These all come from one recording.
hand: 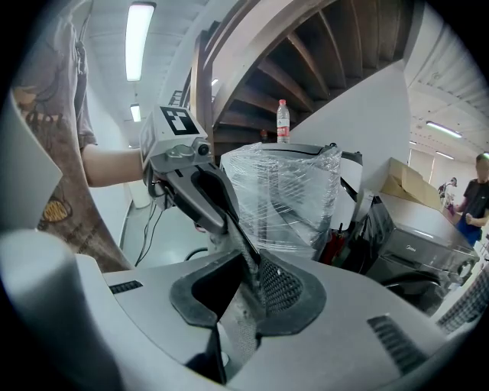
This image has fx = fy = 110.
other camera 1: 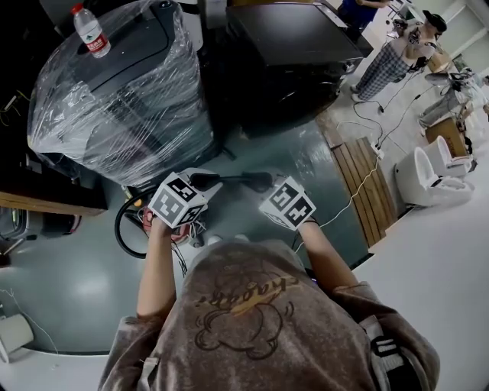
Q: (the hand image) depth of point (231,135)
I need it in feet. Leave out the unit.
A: 4.0
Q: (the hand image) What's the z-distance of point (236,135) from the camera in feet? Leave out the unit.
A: 4.1
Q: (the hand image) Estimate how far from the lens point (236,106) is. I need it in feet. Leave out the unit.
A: 2.9
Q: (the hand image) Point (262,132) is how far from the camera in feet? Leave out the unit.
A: 4.0
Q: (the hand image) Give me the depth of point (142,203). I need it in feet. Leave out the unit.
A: 7.5
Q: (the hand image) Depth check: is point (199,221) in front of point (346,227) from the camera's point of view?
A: Yes
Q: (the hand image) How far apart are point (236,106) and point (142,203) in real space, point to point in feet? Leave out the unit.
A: 10.1
